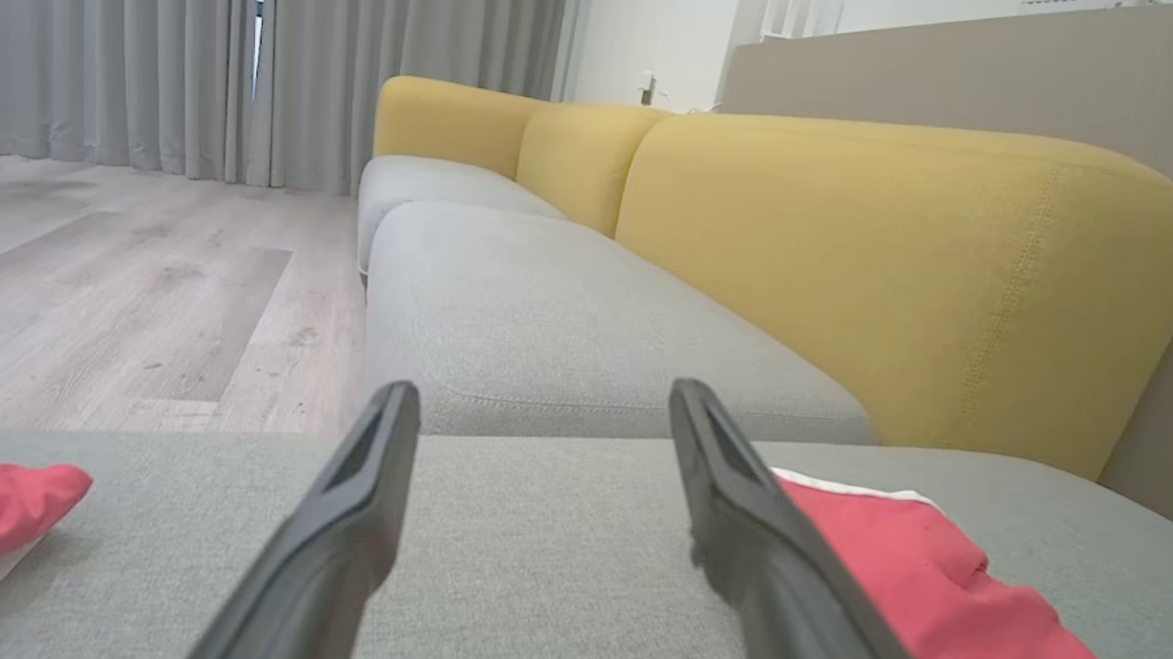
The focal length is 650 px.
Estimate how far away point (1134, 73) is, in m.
0.842
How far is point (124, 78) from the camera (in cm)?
302.2
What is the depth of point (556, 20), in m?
3.408
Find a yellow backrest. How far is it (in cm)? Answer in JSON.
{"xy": [956, 259], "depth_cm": 73.4}
